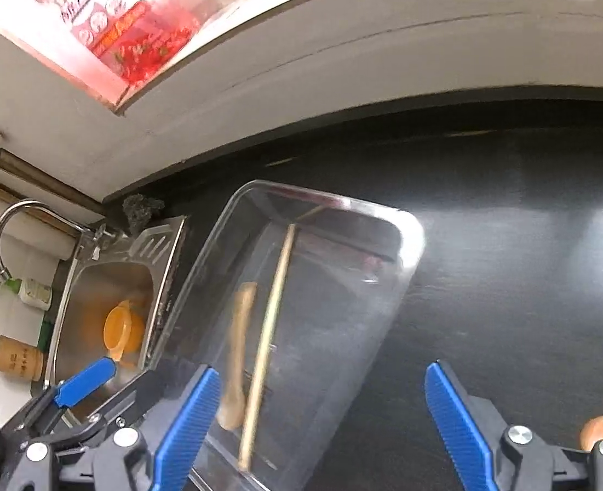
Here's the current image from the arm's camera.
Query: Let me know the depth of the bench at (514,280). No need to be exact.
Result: I'd estimate 22 cm.
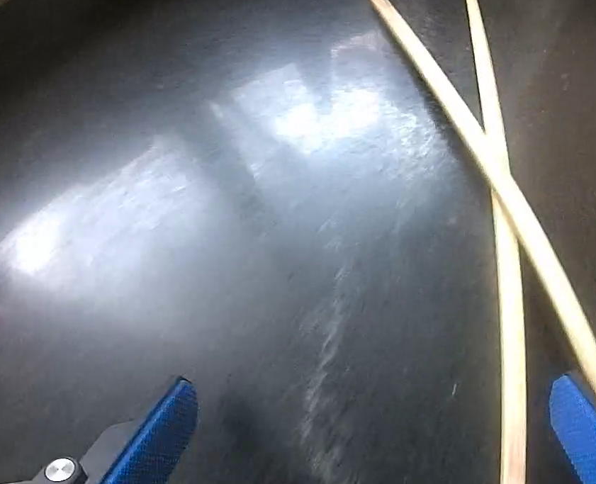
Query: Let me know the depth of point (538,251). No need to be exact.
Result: I'd estimate 12 cm.
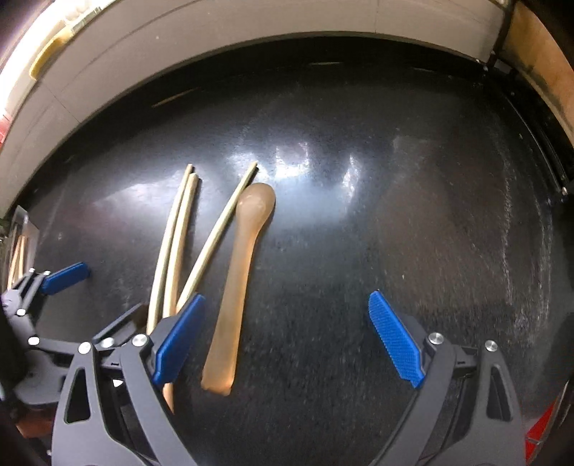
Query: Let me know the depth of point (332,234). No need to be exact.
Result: I'd estimate 15 cm.
